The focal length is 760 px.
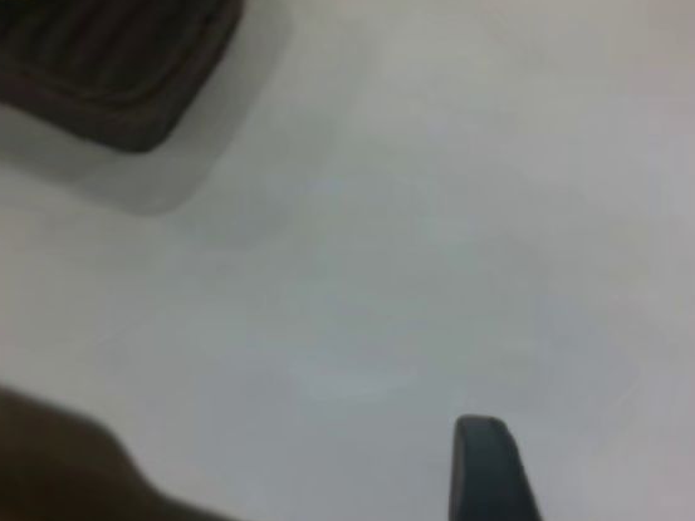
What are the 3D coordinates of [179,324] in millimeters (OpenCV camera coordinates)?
(-97, 37, 437)

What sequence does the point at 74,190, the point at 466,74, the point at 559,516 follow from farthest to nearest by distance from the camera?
the point at 466,74
the point at 74,190
the point at 559,516

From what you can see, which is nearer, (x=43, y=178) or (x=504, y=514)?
(x=504, y=514)

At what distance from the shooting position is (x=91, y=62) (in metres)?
0.496

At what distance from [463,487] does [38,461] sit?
353 millimetres

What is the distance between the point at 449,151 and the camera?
0.509 meters

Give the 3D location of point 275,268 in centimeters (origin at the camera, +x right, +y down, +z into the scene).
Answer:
(-4.3, 0.5, 45.9)

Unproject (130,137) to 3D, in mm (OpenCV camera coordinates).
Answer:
(-122, -69, 428)

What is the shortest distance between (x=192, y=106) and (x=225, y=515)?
0.862 ft

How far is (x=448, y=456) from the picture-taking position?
0.418 meters

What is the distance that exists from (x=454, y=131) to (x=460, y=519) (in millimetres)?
442

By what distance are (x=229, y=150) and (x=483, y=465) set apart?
0.411 meters

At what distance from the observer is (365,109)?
51.7 cm

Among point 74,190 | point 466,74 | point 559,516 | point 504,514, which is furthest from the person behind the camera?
point 466,74

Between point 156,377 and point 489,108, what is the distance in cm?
28.3

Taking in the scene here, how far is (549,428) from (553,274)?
97 mm

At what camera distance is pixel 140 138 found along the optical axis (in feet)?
1.436

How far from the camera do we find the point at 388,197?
0.489 metres

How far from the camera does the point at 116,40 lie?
50.6 cm

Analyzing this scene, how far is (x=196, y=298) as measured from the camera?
0.446 m

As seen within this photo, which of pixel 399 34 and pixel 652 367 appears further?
pixel 399 34

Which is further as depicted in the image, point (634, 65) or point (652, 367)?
point (634, 65)

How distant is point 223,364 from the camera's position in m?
0.429
